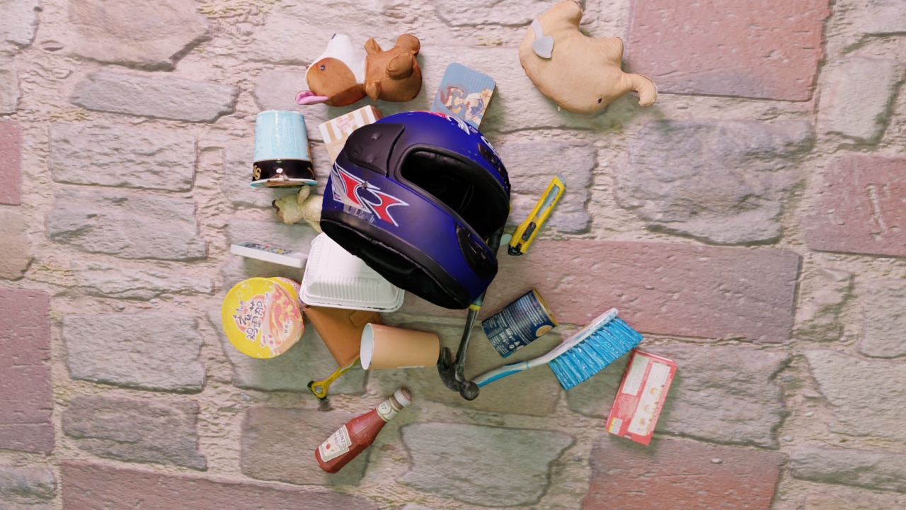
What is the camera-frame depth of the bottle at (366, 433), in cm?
116.4
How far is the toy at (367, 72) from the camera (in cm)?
104.7
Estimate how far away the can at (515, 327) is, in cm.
109.4
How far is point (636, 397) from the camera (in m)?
1.10
